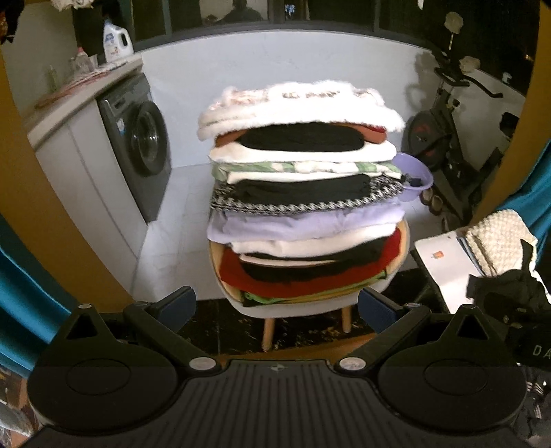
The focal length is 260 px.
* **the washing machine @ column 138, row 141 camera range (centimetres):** 123
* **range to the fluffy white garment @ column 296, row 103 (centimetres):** 50
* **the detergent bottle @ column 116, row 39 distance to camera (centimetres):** 109
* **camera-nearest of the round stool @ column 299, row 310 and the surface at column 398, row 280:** round stool @ column 299, row 310
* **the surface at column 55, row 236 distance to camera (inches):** 23
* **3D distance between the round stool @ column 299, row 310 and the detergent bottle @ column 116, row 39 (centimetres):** 188
